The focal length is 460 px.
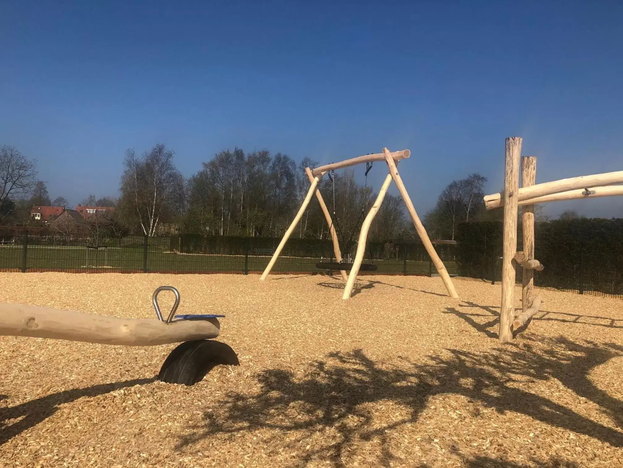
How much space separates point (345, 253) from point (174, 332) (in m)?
9.15

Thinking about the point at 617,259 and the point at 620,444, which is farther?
the point at 617,259

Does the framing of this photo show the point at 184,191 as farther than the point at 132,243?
Yes

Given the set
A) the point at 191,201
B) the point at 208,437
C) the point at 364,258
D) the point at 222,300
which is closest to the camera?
the point at 208,437

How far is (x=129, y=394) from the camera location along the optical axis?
4062 millimetres

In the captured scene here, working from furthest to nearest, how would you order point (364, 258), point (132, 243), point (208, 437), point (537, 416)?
1. point (364, 258)
2. point (132, 243)
3. point (537, 416)
4. point (208, 437)

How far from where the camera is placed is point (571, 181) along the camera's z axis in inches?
256

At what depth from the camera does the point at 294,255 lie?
22.9 m

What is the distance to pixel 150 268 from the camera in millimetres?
18828

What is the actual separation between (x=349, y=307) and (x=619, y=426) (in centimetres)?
611

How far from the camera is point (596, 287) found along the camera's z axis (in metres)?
14.9

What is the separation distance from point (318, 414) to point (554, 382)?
2853 mm

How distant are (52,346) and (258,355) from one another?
8.82 ft

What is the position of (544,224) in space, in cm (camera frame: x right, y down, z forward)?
(849, -33, 1683)

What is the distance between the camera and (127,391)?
4.14 metres

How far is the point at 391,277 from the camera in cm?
1836

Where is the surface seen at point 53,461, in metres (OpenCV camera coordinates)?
(-1.62, 1.43, 2.90)

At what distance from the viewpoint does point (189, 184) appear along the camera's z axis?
1911 inches

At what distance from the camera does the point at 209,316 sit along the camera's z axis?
4.37 metres

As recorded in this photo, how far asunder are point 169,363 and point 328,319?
414cm

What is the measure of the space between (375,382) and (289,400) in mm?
1041

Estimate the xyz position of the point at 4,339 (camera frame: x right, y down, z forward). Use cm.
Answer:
(-409, 141, 614)
